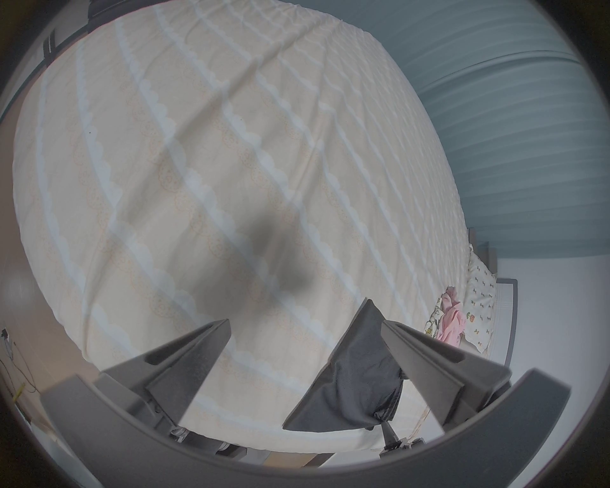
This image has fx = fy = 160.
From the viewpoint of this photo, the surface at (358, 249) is 0.238 m away.
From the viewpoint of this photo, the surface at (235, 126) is 0.146 m away.
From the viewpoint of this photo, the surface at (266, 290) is 0.164 m away.
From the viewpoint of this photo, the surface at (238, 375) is 0.139 m away.
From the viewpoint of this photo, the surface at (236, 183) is 0.149 m away.
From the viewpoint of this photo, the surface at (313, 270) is 0.196 m away.
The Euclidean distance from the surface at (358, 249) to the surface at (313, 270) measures 0.085 m.
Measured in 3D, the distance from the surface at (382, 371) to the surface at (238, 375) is 0.271 m.
